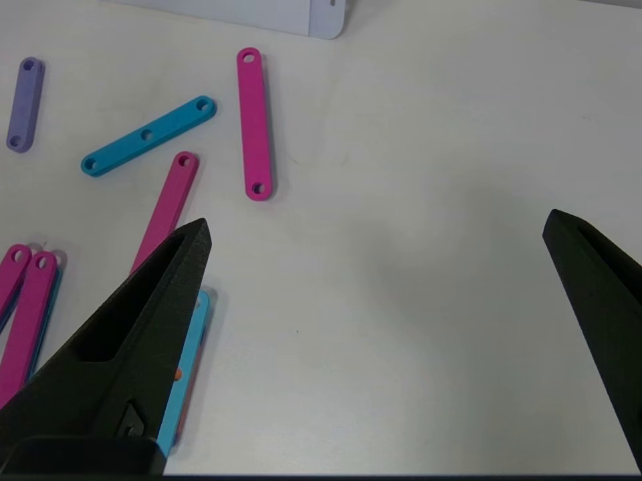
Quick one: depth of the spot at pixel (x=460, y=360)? 28.7 cm
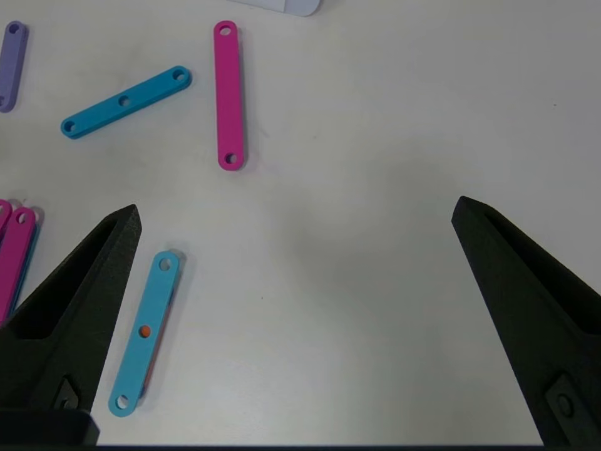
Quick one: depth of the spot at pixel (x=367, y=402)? 28.2 cm
